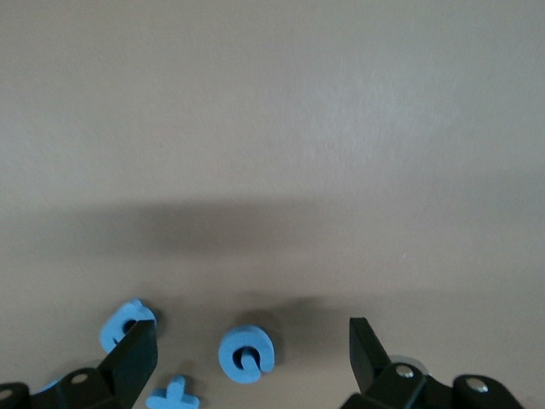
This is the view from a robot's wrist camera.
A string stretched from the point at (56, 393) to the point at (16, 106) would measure 16 cm.
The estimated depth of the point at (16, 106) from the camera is 18 cm.
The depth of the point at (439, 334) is 19 cm.
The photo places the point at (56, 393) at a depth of 10 cm.
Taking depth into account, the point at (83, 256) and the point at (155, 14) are 14 cm apart.
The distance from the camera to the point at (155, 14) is 18 cm.
